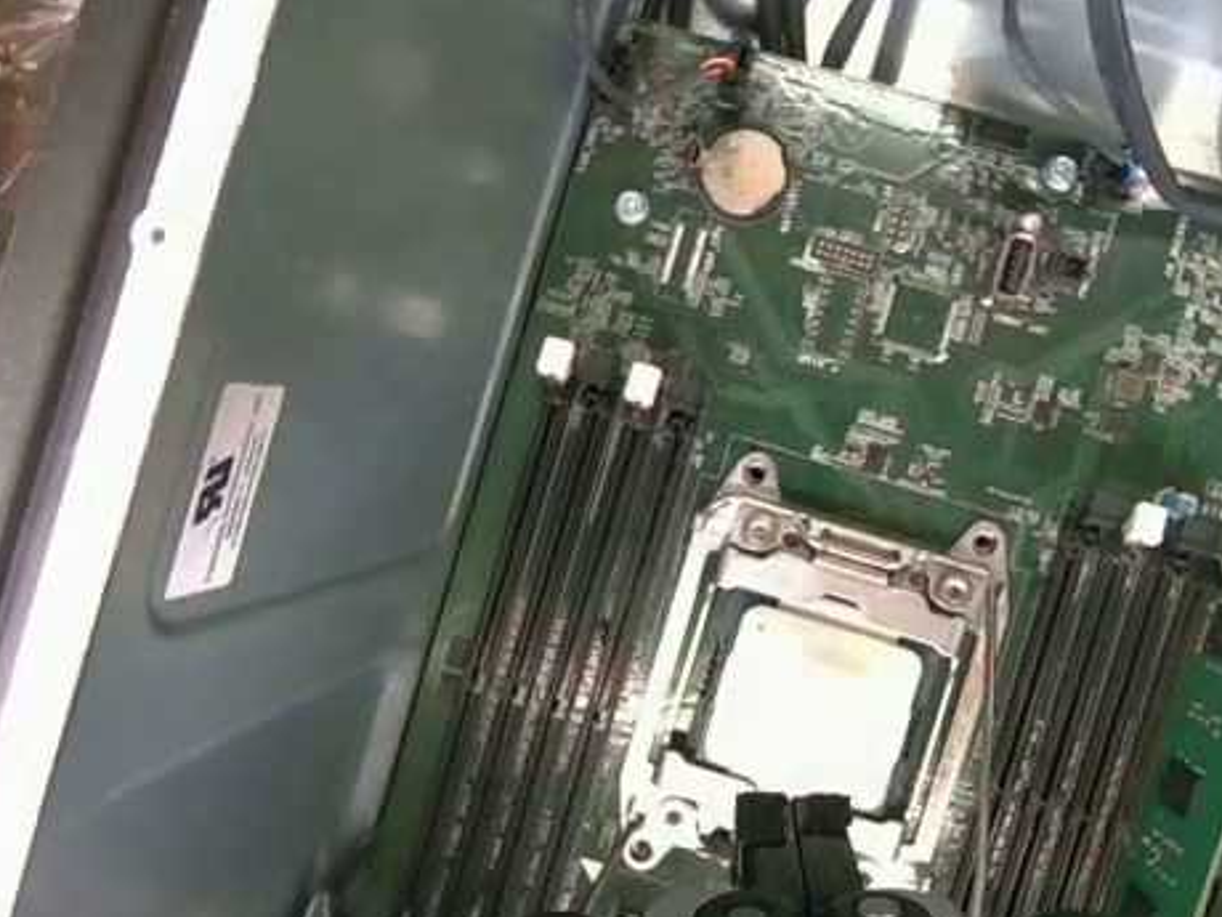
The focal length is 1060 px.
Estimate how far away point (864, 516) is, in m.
0.247
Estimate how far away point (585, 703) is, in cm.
24.9
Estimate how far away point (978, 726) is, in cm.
24.4
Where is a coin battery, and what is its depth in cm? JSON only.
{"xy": [739, 176], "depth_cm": 24.4}
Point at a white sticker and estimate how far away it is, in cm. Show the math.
Pixel: (224, 487)
Edge pixels: (194, 597), (256, 383)
Apparent size = √((256 − 194)² + (597 − 383)²) = 223 px
True size ≈ 3.1 cm
Distance = focal length × true size / apparent size = 1060 × 3.1 / 223 = 14.7 cm
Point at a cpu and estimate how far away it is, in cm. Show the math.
Pixel: (819, 703)
Edge pixels: (717, 680), (904, 739)
Apparent size = √((904 − 717)² + (739 − 680)²) = 196 px
True size ≈ 4.4 cm
Distance = focal length × true size / apparent size = 1060 × 4.4 / 196 = 23.8 cm
